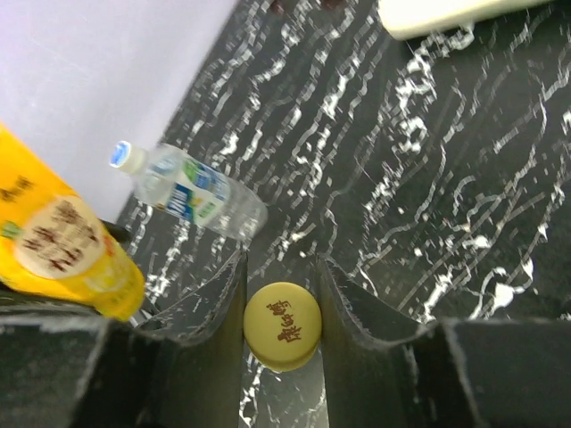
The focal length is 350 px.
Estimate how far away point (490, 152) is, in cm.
33.1
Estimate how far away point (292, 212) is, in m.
0.453
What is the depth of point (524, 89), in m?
0.331
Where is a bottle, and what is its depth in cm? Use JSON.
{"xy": [175, 183], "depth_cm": 36.3}
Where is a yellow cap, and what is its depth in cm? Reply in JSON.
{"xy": [282, 316], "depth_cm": 12.2}
